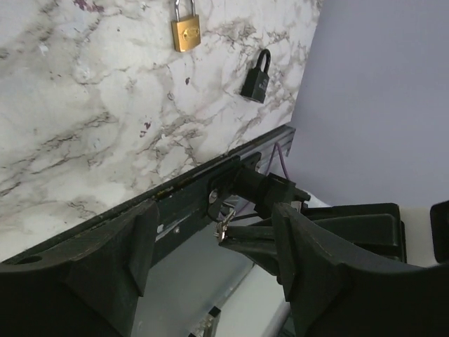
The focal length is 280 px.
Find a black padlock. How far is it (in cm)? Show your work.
Position in the image: (257, 77)
Opposite edges: (251, 100), (267, 49)
Size in the image = √((267 − 251)² + (100 − 49)²) = 53 px
Actual size ≈ 9.5 cm
Depth = focal length × actual size / size in the image = 280 × 9.5 / 53 = 50.2 cm
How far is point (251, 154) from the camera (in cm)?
61.4
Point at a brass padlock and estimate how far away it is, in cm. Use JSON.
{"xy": [186, 31], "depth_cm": 30.0}
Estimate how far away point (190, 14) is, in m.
0.31
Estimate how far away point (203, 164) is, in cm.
46.9
